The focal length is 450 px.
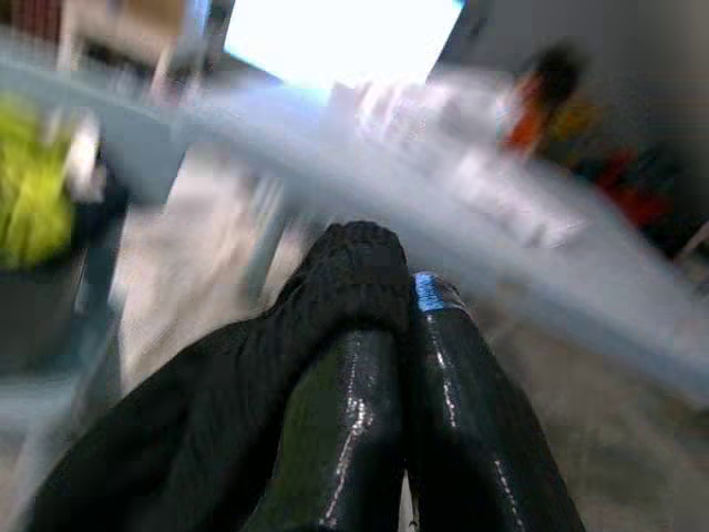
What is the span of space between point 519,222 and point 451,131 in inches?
6.47

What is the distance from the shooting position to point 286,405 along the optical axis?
0.06m

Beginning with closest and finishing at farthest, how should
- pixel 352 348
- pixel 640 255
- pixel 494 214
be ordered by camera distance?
pixel 352 348
pixel 494 214
pixel 640 255

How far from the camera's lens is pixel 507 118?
2.225 ft

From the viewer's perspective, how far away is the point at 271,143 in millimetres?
458

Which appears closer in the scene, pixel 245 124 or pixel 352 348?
pixel 352 348

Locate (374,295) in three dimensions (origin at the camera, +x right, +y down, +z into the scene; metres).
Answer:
(0.003, 0.005, 0.067)

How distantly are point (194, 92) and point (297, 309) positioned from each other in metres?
0.47

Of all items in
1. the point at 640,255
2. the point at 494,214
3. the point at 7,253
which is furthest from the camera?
the point at 640,255

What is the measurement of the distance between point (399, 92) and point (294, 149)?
0.28 metres

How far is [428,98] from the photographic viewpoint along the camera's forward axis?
2.111ft

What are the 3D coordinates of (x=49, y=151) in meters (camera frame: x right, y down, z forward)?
(-0.386, -0.139, 0.561)

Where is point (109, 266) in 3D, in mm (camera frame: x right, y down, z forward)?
(-435, 9, 787)

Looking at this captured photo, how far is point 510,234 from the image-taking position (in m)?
0.56

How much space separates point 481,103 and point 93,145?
0.54 m

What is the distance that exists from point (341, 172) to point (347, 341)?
42.3cm

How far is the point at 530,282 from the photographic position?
0.48 meters

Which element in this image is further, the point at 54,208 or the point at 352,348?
the point at 54,208

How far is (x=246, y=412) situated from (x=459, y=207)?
20.23 inches

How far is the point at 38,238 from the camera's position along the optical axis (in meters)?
0.43

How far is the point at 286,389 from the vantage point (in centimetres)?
6.3

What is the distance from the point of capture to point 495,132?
673mm

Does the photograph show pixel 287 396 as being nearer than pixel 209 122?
Yes
